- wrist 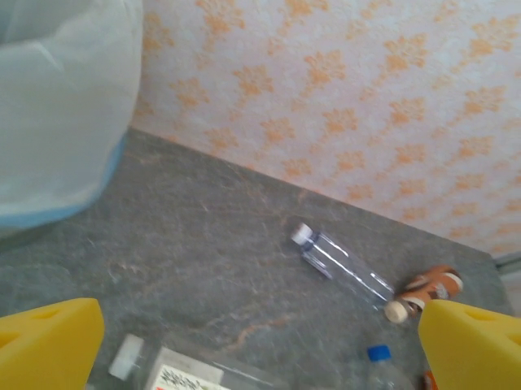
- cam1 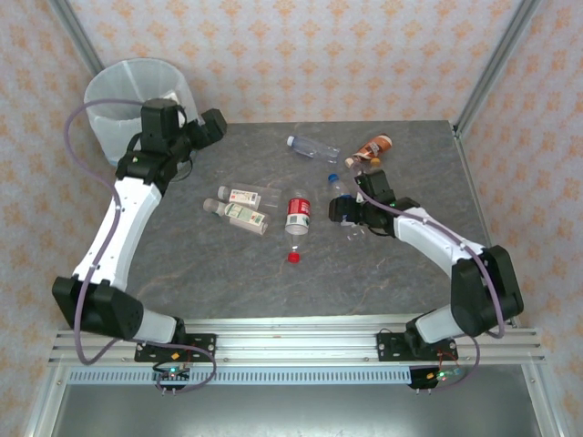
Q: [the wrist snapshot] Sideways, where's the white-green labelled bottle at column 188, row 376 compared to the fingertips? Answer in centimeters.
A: 7 cm to the left
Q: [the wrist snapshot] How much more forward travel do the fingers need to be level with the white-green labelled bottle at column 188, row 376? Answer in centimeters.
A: 14 cm
